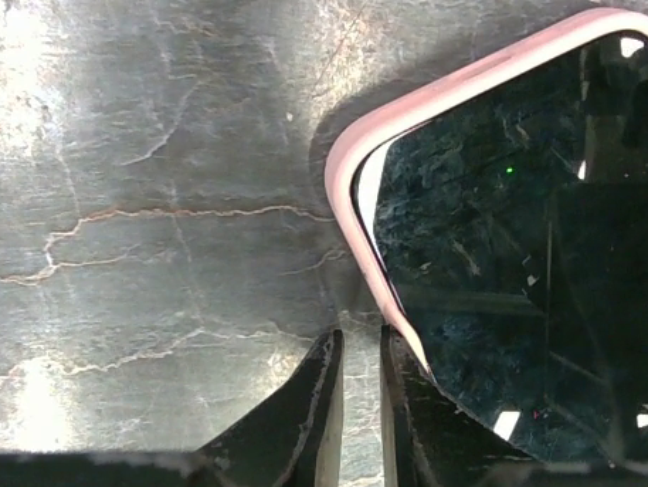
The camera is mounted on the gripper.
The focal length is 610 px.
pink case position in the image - (x=468, y=81)
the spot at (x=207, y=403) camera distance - 15.1 cm
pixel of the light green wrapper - no light green wrapper in view
